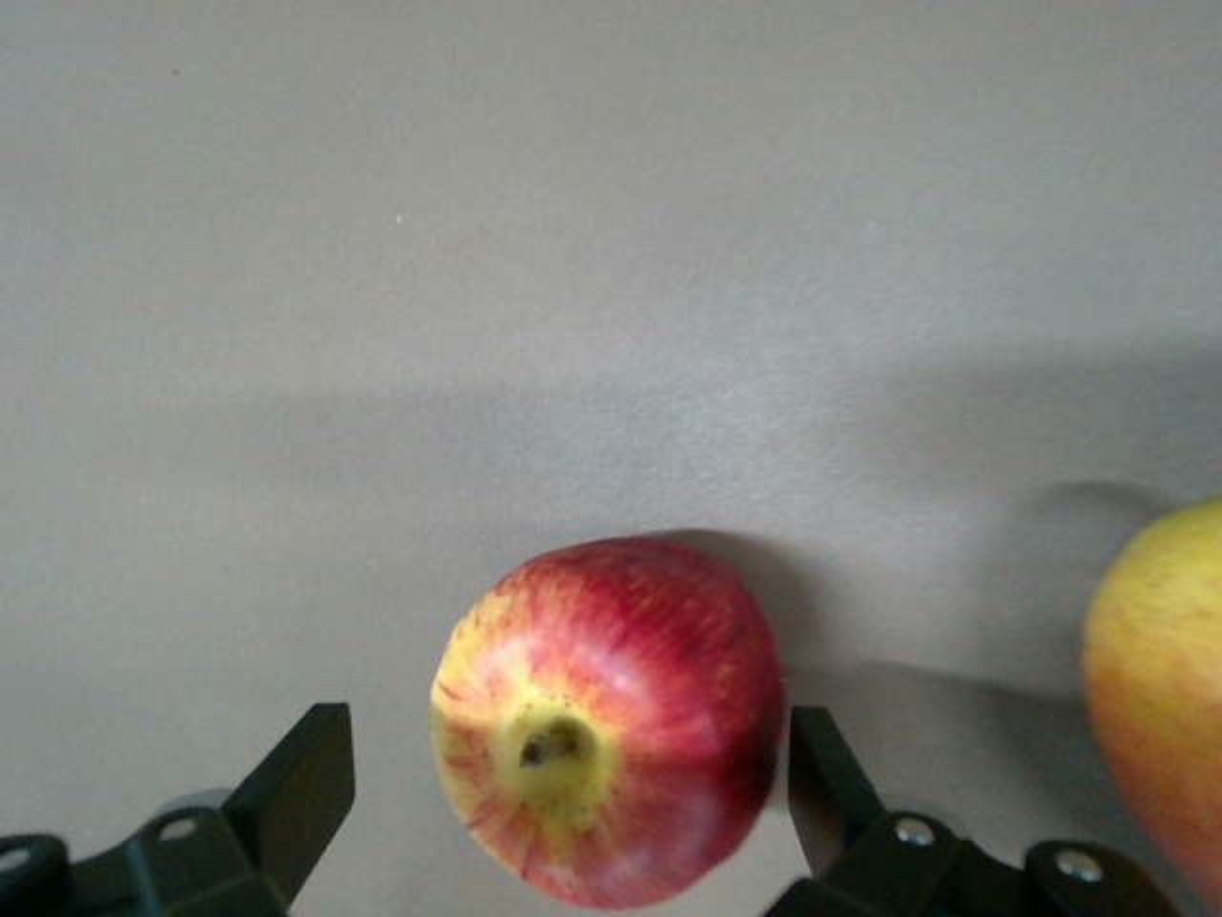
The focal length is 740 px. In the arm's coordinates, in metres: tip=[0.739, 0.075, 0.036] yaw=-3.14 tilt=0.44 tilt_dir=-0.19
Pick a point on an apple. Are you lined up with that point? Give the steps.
Apple: pixel (608, 721)
Where the gripper would land: (570, 746)
Offset right in the image: about 0.022 m
Offset up in the image: about 0.018 m
Image right, in the arm's axes = (cos(yaw), sin(yaw)) = (cos(-3.14), sin(-3.14)) = (-1.000, -0.002)
Image up, in the arm's axes = (-sin(yaw), cos(yaw)) = (0.002, -1.000)
Move = offset right * image right + offset up * image up = 0.022 * (-1.000, -0.002) + 0.018 * (0.002, -1.000) = (-0.022, -0.018) m
Goal = tip + move = (0.739, 0.075) + (-0.022, -0.018) = (0.717, 0.057) m
Length of the move = sqrt((-0.022)^2 + (-0.018)^2) = 0.028 m
Lined up (within 0.02 m)? 0.028 >= 0.02, so no
